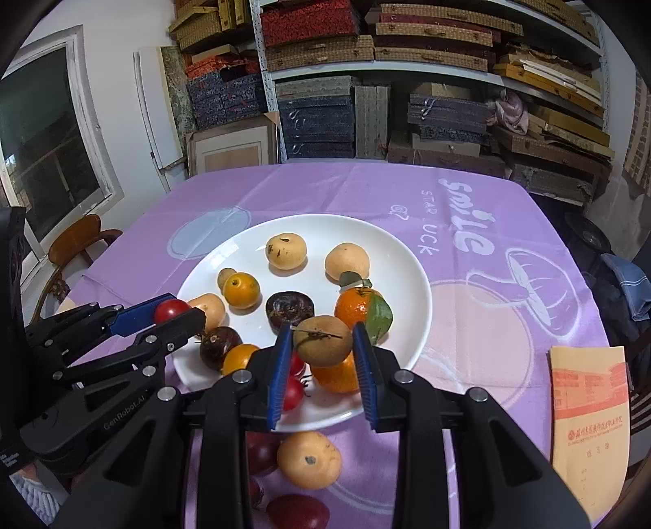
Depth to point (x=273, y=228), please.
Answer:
318 mm
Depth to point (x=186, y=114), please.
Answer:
1227 mm
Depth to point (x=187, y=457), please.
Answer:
53 mm
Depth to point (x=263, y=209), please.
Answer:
433 mm
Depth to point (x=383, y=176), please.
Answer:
487 mm
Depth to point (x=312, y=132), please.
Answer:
1171 mm
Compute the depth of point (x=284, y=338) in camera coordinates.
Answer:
106 mm
